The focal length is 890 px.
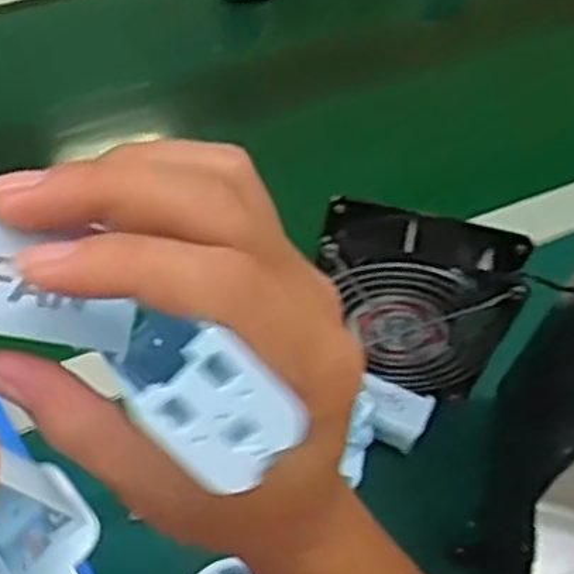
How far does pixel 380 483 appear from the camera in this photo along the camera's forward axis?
54.8 cm

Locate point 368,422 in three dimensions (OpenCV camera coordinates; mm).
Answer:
(48, 83, 547)

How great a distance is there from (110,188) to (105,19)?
86.4 cm

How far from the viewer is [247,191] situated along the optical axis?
23.2 cm

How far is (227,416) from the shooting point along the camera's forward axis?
0.188m

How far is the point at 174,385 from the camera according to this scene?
0.601 feet

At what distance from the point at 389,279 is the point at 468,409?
0.376 feet

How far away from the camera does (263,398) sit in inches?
7.48

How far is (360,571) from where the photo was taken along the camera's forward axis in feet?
0.943

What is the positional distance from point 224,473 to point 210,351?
1.08 inches

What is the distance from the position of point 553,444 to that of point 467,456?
50 millimetres

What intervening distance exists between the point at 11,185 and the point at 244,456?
0.081m

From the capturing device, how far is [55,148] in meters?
1.137

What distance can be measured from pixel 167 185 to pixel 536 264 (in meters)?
0.796

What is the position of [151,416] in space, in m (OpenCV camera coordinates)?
(-0.028, 0.027, 0.183)

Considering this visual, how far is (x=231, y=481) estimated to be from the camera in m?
0.191

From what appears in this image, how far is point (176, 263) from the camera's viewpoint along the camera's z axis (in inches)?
7.66

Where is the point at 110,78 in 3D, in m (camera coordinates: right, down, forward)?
(-0.205, -0.236, 1.050)
